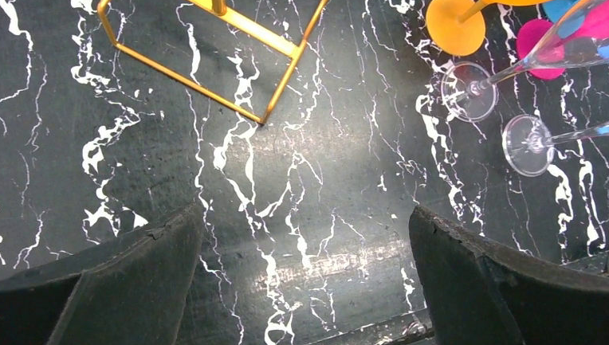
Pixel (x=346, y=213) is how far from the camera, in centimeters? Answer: 33.6 cm.
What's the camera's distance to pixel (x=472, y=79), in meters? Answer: 0.377 m.
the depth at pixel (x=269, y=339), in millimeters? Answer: 310 mm.
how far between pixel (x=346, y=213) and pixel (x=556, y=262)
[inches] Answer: 10.1 in.
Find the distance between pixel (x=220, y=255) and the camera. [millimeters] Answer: 308 mm.
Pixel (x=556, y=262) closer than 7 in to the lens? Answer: No.
